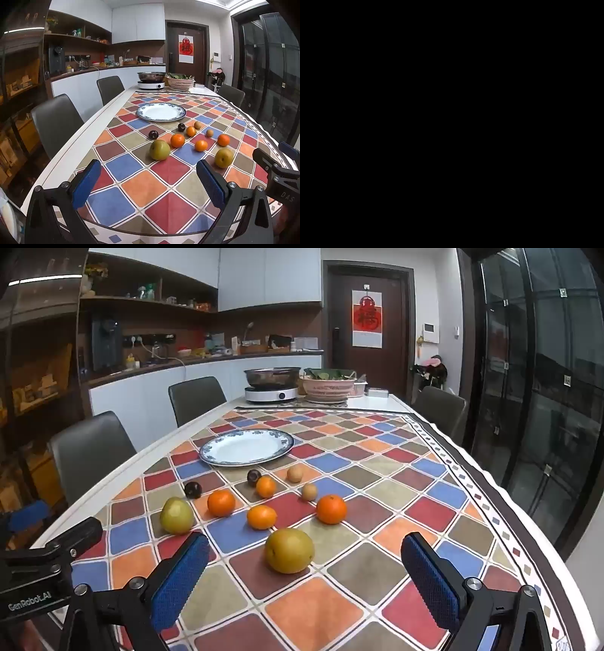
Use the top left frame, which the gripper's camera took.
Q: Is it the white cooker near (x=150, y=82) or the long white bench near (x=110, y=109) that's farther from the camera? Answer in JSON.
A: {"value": "white cooker"}
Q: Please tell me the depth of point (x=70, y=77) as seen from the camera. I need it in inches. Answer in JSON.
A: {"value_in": 31.7}
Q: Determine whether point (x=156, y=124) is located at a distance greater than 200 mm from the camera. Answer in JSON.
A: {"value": true}
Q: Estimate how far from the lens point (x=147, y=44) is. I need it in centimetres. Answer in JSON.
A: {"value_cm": 186.1}
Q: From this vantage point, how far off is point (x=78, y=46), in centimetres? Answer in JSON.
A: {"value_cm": 115.2}
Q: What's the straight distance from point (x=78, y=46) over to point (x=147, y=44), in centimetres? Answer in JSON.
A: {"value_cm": 132.2}
